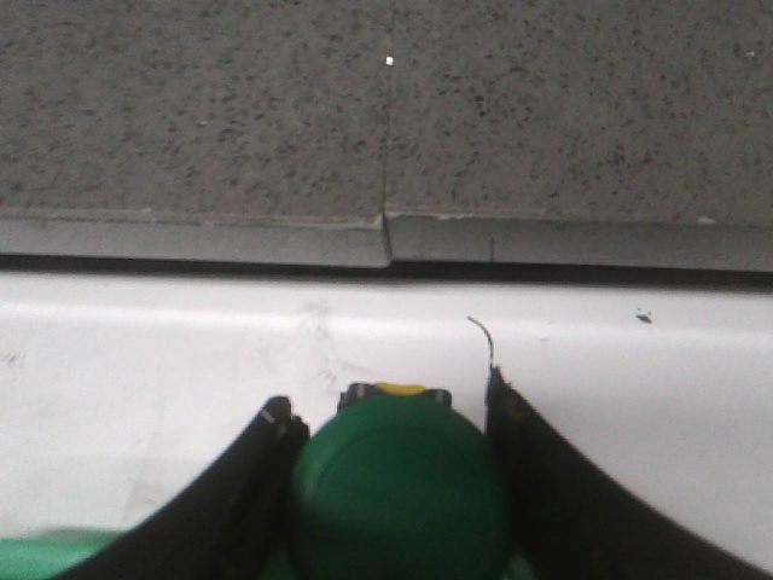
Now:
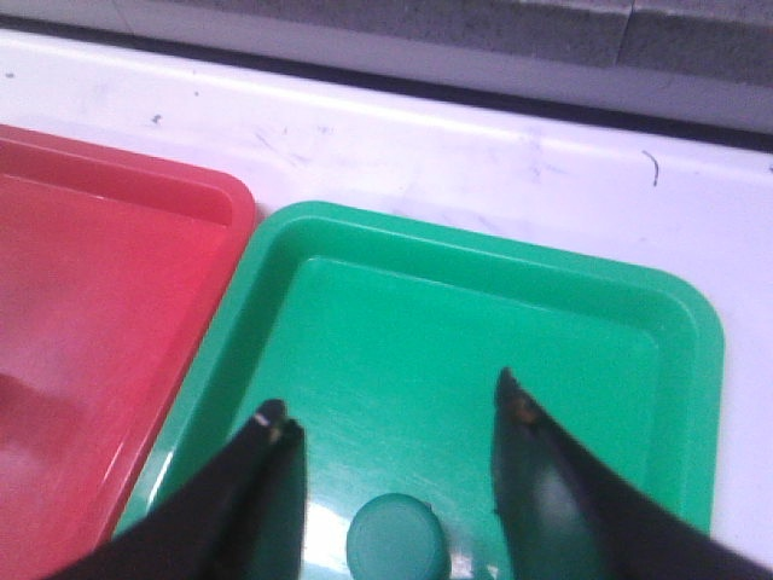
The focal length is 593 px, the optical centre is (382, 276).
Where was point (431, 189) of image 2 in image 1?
[185, 435]
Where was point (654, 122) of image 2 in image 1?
[476, 264]
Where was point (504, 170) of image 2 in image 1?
[284, 384]
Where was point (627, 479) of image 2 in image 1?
on the gripper
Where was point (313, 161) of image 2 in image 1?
[4, 418]
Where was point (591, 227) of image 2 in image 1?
hidden
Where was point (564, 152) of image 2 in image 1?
[363, 338]
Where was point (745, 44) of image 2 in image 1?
[570, 239]
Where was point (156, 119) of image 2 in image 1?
out of view
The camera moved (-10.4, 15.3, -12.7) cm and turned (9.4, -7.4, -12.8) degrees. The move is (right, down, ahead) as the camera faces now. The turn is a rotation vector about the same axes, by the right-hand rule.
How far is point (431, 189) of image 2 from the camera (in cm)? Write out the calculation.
In image 1: (185, 435)
Lens distortion: small
Without the rotation = (185, 435) rotated by (-9.4, 7.4, 12.8) degrees = (217, 495)
Shift in y = 495 - 189 = 306 px
Pixels from centre = 495 - 276 = 219 px
Depth = (focal length * move down - pixels from centre * move ahead) / shift = (593 * 15.3 - 219 * (-12.7)) / 306 = (9072.9 - (-2781.3)) / 306 = 11854.2 / 306 = 38.7 cm
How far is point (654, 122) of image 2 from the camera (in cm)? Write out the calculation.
In image 1: (476, 264)
Lens distortion: small
Without the rotation = (476, 264) rotated by (-9.4, 7.4, 12.8) degrees = (547, 393)
Shift in y = 393 - 122 = 271 px
Pixels from centre = 393 - 276 = 117 px
Depth = (focal length * move down - pixels from centre * move ahead) / shift = (593 * 15.3 - 117 * (-12.7)) / 271 = (9072.9 - (-1485.9)) / 271 = 10558.8 / 271 = 39.0 cm
